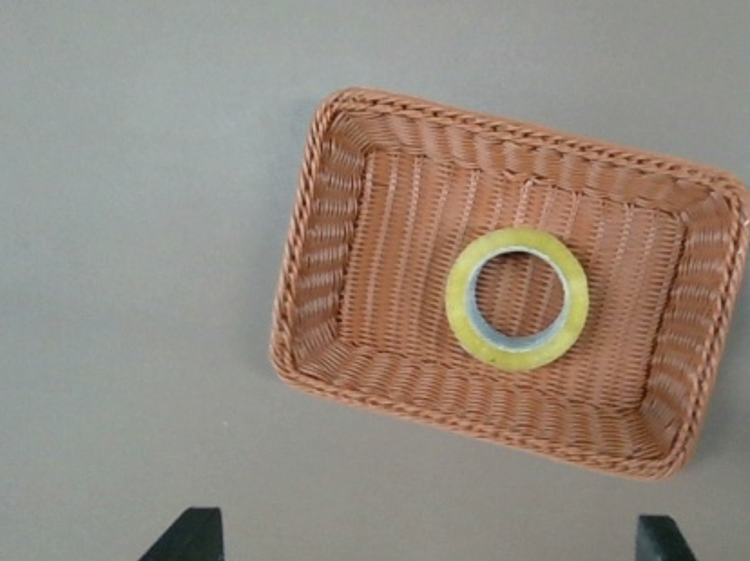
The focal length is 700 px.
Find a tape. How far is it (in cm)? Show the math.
Pixel: (531, 351)
Endpoints: (517, 228), (517, 370)
Span in the image = 370 − 228 = 142 px
Physical span ≈ 11.0 cm
Depth = focal length × physical span / span in the image = 700 × 11.0 / 142 = 54.2 cm
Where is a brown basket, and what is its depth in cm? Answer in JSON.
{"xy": [406, 176], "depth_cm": 59.9}
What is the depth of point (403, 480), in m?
0.63
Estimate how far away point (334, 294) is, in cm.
60.8
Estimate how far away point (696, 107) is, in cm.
57.3
